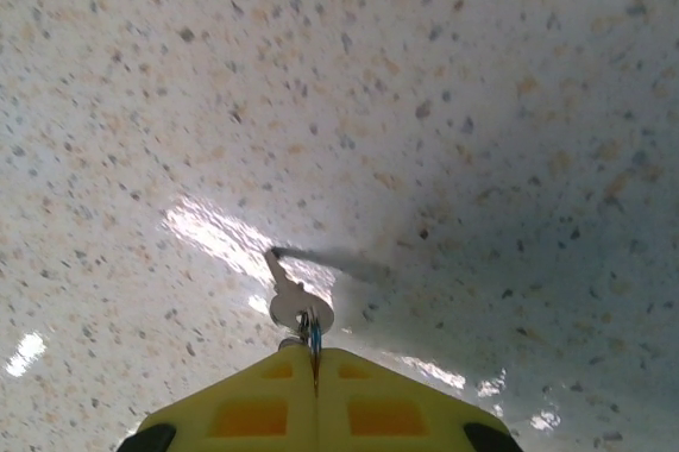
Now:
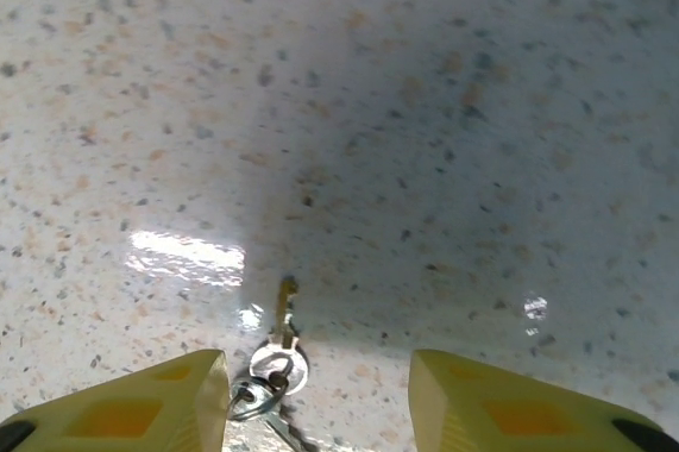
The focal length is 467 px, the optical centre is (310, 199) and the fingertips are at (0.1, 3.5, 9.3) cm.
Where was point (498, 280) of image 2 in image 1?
[584, 363]
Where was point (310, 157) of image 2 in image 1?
[440, 195]
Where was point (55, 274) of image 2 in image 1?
[163, 225]
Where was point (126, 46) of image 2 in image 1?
[302, 46]
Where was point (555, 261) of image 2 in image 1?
[648, 364]
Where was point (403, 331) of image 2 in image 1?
[473, 381]
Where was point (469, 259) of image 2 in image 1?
[561, 335]
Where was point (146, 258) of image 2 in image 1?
[251, 238]
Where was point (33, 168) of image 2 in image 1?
[178, 126]
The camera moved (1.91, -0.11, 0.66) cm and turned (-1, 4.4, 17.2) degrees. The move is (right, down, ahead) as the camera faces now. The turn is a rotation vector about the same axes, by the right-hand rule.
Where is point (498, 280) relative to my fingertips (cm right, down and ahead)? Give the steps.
In image 1: (584, 363)
Lens distortion: small
With the camera's turn undone = (584, 363) rotated by (1, -4.4, -17.2) degrees = (570, 268)
Disparity in x = 570 - 498 = 72 px
Pixels from centre = 570 - 310 = 260 px
Depth = (focal length * move right - pixels from centre * move ahead) / disparity = (467 * 1.91 - 260 * 0.66) / 72 = (891.97 - 171.6) / 72 = 720.37 / 72 = 10.0 cm
Right of the camera = (x - centre x) * depth / focal length = (498 - 310) * 10.0 / 467 = 4.0 cm
Down from the camera = (y - centre y) * depth / focal length = (280 - 199) * 10.0 / 467 = 1.7 cm
Offset = (right, down, depth) - fingertips = (4.0, 1.7, 10.0) - (0.1, 3.5, 9.3) = (3.9, -1.8, 0.7) cm
Between the fingers? maybe
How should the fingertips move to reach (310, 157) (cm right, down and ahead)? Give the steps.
In image 1: (440, 195)
Lens distortion: small
With the camera's turn undone = (440, 195) rotated by (1, -4.4, -17.2) degrees = (395, 155)
Disparity in x = 395 - 310 = 85 px
Pixels from centre = 395 - 310 = 85 px
Depth = (focal length * move right - pixels from centre * move ahead) / disparity = (467 * 1.91 - 85 * 0.66) / 85 = (891.97 - 56.1) / 85 = 835.87 / 85 = 9.8 cm
Right of the camera = (x - centre x) * depth / focal length = (310 - 310) * 9.8 / 467 = 0.0 cm
Down from the camera = (y - centre y) * depth / focal length = (157 - 199) * 9.8 / 467 = -0.9 cm
Offset = (right, down, depth) - fingertips = (0.0, -0.9, 9.8) - (0.1, 3.5, 9.3) = (-0.1, -4.4, 0.5) cm
Between the fingers? no
